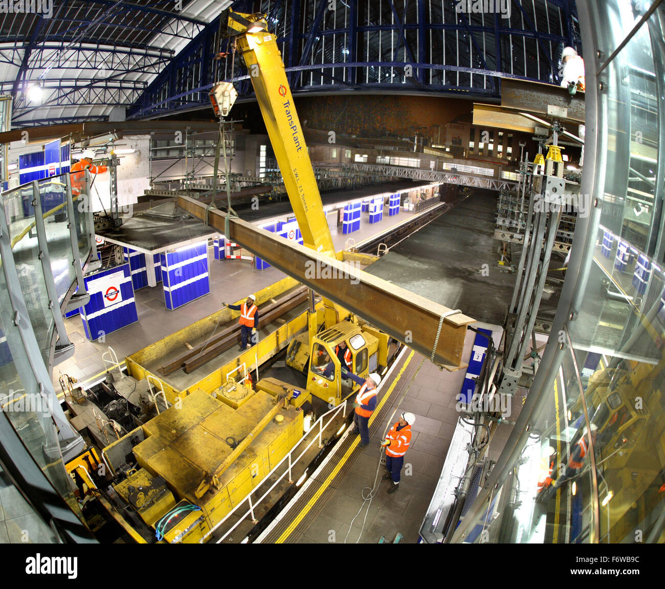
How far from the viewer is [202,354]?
10.8m

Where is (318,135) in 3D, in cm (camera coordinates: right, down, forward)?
(-82, -929, 2295)

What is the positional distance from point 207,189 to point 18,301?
647 inches

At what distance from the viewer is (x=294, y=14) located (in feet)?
78.3

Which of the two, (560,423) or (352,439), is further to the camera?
(352,439)

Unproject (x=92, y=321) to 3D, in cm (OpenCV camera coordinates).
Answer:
(-708, 79, 1163)

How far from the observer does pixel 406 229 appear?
26.3 m

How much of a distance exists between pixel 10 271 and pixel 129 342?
9913 millimetres

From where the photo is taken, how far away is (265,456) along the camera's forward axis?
23.2 feet

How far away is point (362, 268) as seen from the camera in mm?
11344

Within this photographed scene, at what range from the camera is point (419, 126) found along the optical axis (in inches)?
919

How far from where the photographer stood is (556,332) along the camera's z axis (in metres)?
2.53

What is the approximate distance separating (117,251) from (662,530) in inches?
607

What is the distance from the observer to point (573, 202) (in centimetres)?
507

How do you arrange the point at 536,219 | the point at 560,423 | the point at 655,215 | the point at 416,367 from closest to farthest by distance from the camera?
the point at 655,215
the point at 560,423
the point at 536,219
the point at 416,367

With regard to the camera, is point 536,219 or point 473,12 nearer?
point 536,219

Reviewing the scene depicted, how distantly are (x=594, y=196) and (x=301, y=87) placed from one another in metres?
26.2

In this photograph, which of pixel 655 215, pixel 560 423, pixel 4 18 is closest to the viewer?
pixel 655 215

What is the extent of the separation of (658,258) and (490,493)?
2148 mm

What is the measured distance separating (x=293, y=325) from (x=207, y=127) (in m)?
13.3

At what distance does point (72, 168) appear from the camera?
1218cm

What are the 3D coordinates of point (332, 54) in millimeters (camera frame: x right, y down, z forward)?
(-16, -15034, 24703)

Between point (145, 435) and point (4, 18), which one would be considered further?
point (4, 18)
